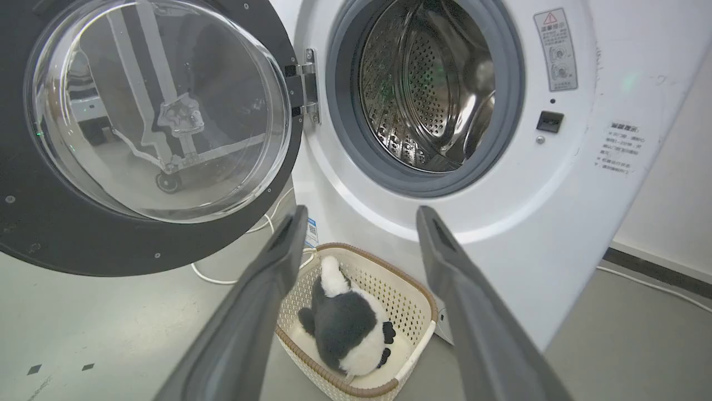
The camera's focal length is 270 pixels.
(1) Which lies at a shorter distance from the camera: point <225, 321> or point <395, 346>?
Solution: Point <225, 321>.
(2) Point <320, 227> is how far from the camera?
Solution: Approx. 70.3 cm.
(3) How far from the camera would you say point <444, 111> is?
Solution: Approx. 74.1 cm.
